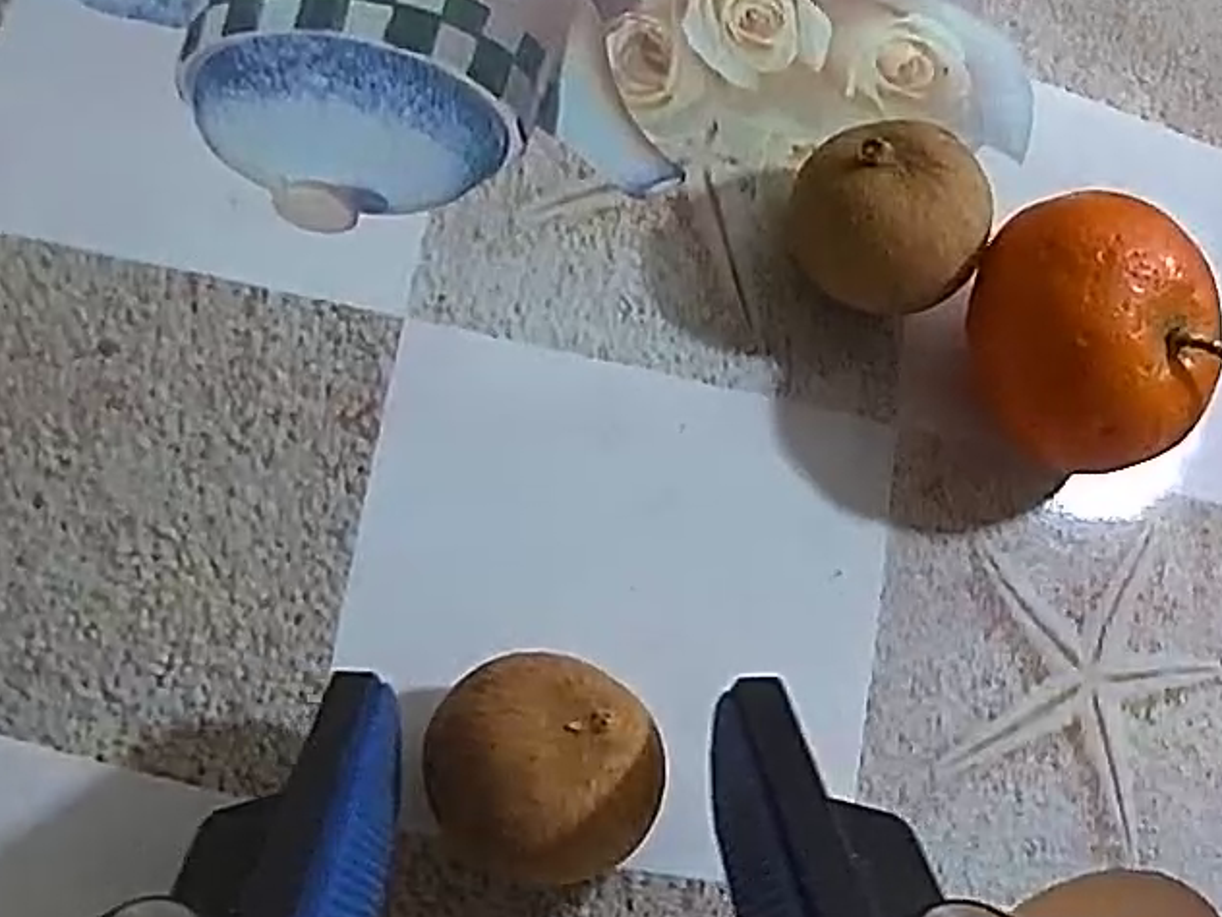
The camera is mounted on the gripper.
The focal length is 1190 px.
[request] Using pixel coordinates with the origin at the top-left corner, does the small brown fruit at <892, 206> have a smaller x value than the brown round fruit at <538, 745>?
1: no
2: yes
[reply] 1
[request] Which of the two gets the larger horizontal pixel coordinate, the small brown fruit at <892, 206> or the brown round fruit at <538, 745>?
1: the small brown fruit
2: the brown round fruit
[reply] 1
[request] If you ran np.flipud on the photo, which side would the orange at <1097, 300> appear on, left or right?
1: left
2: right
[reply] 2
